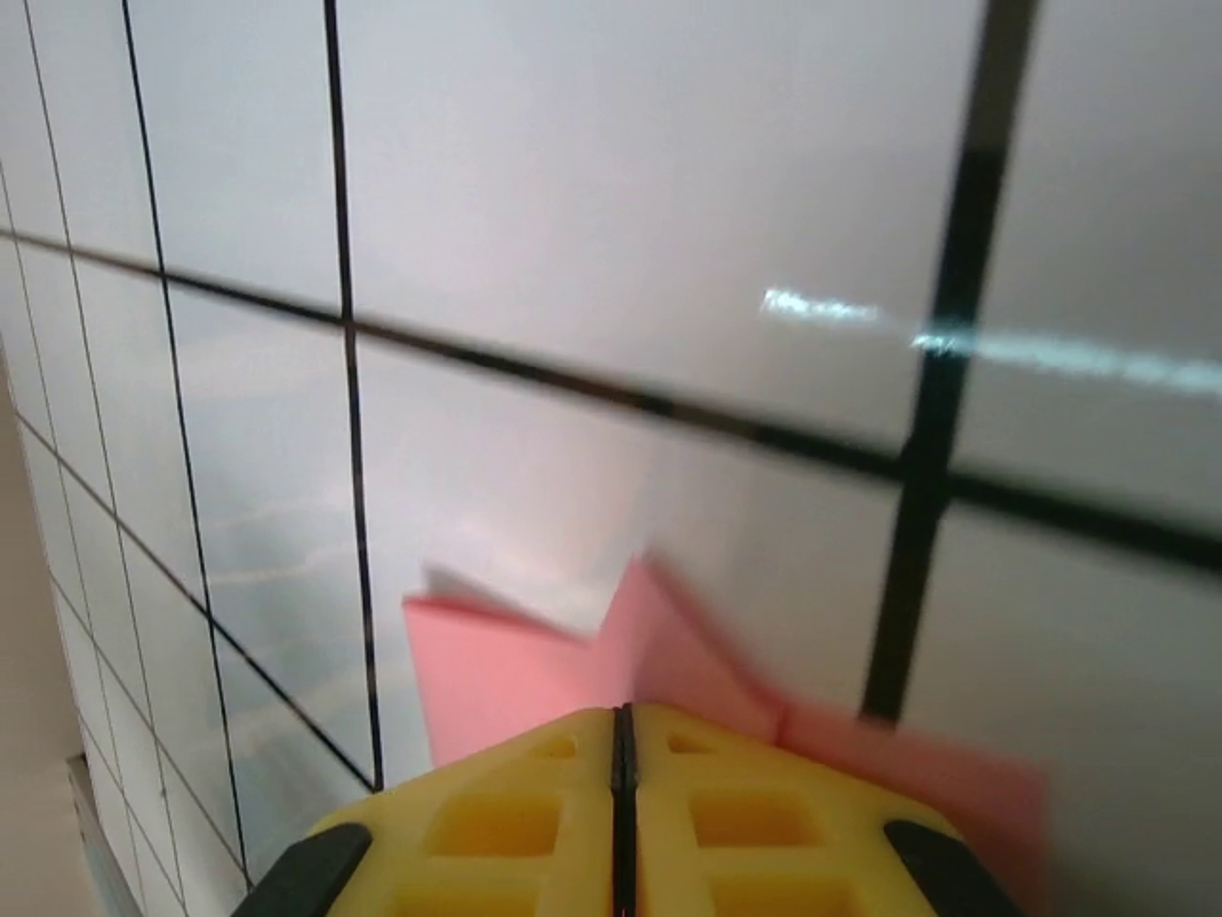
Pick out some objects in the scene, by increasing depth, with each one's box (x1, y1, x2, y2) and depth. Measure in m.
- pink sticky note: [594, 560, 783, 741]; 0.091 m
- pink sticky note: [405, 600, 590, 766]; 0.118 m

